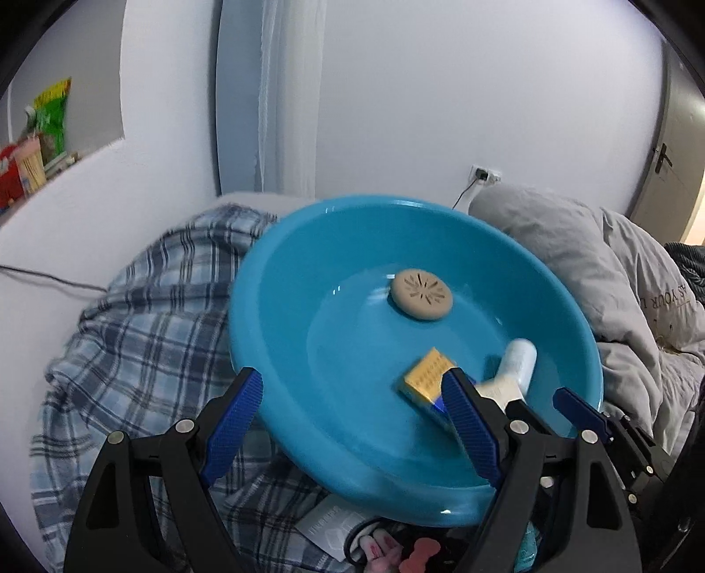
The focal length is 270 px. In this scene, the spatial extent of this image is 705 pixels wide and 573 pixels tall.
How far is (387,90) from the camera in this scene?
0.909 meters

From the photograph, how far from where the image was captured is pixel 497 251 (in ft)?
1.018

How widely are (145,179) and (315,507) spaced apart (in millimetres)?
583

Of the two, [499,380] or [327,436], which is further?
[499,380]

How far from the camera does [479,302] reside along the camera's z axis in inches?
13.10

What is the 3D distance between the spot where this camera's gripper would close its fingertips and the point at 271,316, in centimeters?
9.5

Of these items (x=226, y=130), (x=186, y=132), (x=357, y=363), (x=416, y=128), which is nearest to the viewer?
(x=357, y=363)

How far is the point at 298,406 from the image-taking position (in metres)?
0.131

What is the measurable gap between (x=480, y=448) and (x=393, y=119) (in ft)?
4.145

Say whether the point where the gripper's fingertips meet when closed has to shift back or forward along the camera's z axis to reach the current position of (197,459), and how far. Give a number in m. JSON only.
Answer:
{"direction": "back", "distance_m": 0.071}

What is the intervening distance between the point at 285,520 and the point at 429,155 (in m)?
1.335

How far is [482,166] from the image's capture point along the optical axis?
1.104 m

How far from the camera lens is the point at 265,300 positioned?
0.195 m

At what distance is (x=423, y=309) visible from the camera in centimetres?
30.6

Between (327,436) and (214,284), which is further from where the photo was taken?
(214,284)

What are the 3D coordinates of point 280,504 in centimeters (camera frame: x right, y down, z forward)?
(-5.7, 16.5, 16.4)

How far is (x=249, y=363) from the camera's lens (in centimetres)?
14.0

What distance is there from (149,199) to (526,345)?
665 millimetres

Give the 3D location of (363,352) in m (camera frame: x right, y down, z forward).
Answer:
(0.011, 0.056, 0.272)

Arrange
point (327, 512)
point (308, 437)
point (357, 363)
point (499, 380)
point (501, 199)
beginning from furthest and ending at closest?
point (501, 199)
point (357, 363)
point (499, 380)
point (327, 512)
point (308, 437)

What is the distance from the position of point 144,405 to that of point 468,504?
26.5 cm

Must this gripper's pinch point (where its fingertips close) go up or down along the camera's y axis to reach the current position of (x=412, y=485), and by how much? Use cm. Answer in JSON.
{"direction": "down", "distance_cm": 5.4}

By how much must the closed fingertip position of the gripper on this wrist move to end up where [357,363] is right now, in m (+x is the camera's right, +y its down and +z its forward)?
(0.005, 0.030, 0.131)

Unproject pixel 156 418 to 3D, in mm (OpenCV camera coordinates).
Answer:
(-180, 111, 182)

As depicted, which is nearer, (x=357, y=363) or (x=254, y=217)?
(x=357, y=363)

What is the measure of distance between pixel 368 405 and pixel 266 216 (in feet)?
0.876

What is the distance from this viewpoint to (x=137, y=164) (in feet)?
1.121
